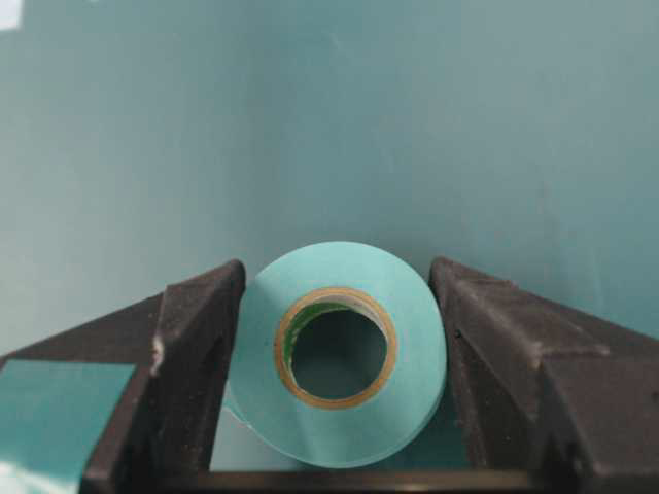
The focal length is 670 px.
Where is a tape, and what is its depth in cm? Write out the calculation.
Pixel: (357, 429)
Endpoints: (322, 465), (359, 243)
Size in the image = √((359 - 322)² + (465 - 243)²) = 225 px
Real size ≈ 5.1 cm
Distance from the camera = focal length × real size / size in the image = 670 × 5.1 / 225 = 15.2 cm
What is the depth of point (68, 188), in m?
0.200
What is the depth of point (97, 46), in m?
0.218
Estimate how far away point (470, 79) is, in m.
0.193
